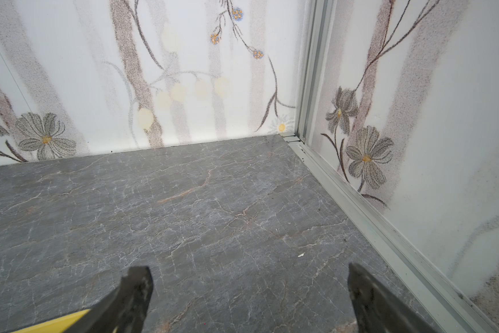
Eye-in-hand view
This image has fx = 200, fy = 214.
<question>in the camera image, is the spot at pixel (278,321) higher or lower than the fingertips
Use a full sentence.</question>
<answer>In the camera image, the spot at pixel (278,321) appears lower than the fingertips.</answer>
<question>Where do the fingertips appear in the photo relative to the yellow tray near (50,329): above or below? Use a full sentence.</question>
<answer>In the photo, the fingertips are above the yellow tray near (50,329).</answer>
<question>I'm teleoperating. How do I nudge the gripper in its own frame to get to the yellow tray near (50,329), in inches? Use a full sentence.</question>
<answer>Move the gripper 6.8 inches to the left, 4.2 inches down and 1.3 inches forward.</answer>
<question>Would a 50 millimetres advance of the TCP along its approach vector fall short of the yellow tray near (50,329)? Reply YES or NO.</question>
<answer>NO</answer>
